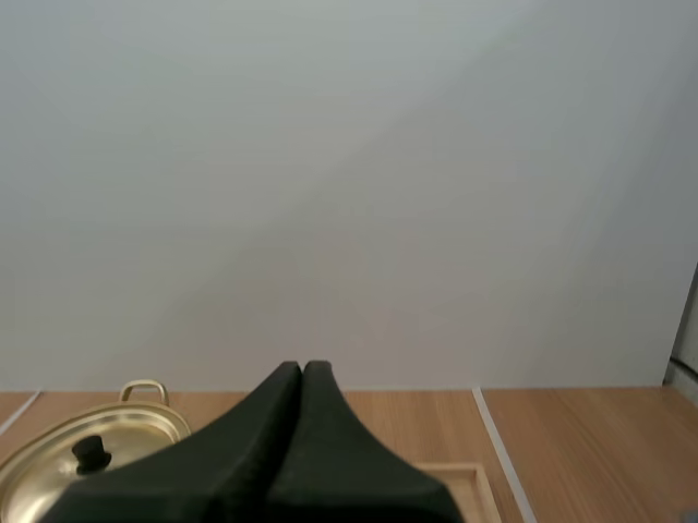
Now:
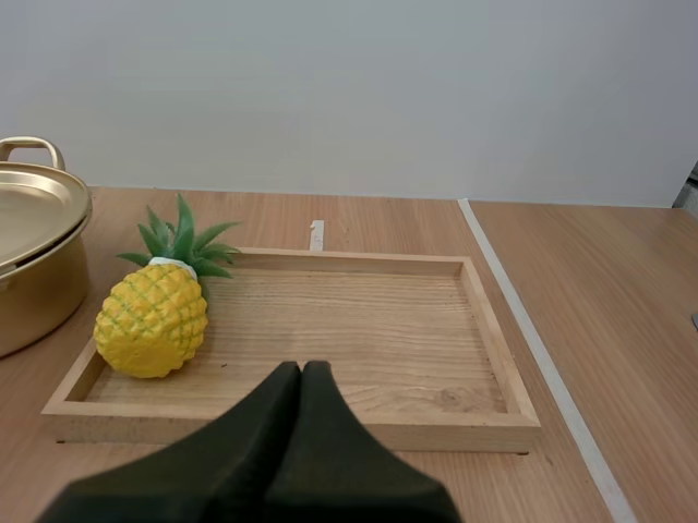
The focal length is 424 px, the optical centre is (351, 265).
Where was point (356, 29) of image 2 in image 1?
[379, 279]
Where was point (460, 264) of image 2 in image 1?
[474, 471]
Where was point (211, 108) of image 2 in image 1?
[271, 335]
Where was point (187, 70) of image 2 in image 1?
[254, 311]
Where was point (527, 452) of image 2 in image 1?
out of view
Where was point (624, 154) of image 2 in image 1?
[607, 347]
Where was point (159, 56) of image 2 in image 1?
[235, 303]
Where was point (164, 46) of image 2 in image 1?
[239, 297]
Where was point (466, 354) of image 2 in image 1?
out of view
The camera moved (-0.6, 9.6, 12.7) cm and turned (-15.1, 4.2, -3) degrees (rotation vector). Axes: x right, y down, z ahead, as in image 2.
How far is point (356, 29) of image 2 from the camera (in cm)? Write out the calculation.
In image 1: (379, 279)
Lens distortion: small
Without the rotation = (379, 279) rotated by (15.1, -4.2, 3) degrees = (350, 166)
Shift in y = 166 - 29 = 137 px
Pixels from centre = 166 - 265 = -99 px
Depth = (focal length · move down - pixels from centre · move ahead) / shift = (424 · 9.6 - (-99) · 12.7) / 137 = (4070.4 - (-1257.3)) / 137 = 5327.7 / 137 = 38.9 cm
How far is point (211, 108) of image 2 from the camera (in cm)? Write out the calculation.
In image 1: (271, 335)
Lens distortion: small
Without the rotation = (271, 335) rotated by (15.1, -4.2, 3) degrees = (238, 218)
Shift in y = 218 - 108 = 110 px
Pixels from centre = 218 - 265 = -47 px
Depth = (focal length · move down - pixels from centre · move ahead) / shift = (424 · 9.6 - (-47) · 12.7) / 110 = (4070.4 - (-596.9)) / 110 = 4667.3 / 110 = 42.4 cm
